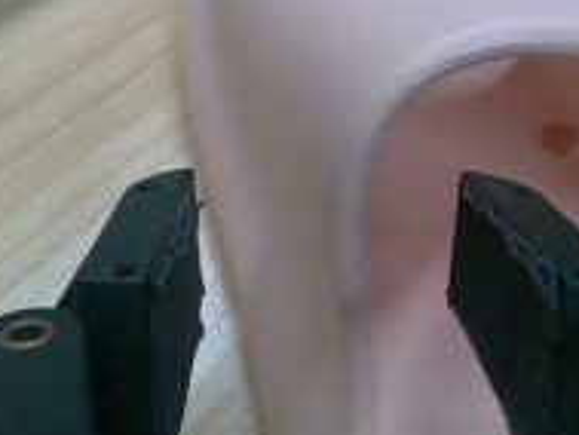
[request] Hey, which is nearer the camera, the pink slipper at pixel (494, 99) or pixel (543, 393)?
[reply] pixel (543, 393)
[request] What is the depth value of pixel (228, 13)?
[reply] around 138 mm
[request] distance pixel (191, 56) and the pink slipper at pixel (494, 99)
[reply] around 77 mm
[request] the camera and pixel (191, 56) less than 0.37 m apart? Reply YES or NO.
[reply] YES
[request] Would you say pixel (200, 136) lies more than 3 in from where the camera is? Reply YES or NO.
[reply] YES
